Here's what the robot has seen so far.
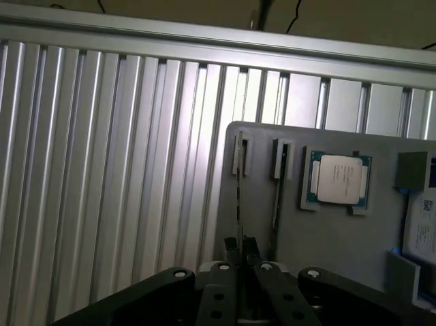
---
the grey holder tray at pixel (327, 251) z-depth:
25.0 cm
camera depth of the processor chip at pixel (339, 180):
23.8 cm
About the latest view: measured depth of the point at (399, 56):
25.3 cm
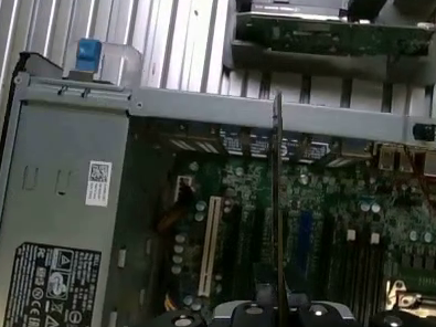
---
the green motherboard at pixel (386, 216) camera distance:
38.1 cm
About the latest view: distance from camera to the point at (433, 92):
40.3 cm
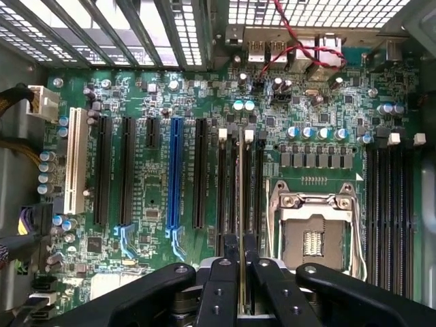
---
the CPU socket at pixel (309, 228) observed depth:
22.0 cm
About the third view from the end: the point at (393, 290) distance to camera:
23.1 cm
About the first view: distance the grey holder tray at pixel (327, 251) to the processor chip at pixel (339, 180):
6.9 cm
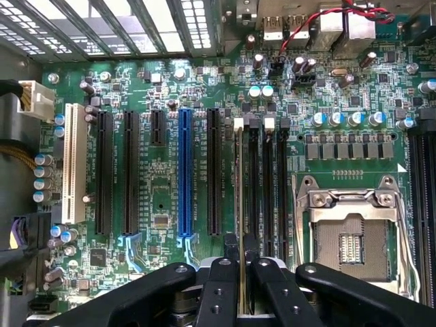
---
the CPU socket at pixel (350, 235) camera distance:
18.5 cm
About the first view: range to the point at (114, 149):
26.3 cm
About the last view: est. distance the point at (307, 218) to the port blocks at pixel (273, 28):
13.4 cm
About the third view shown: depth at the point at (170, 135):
22.7 cm
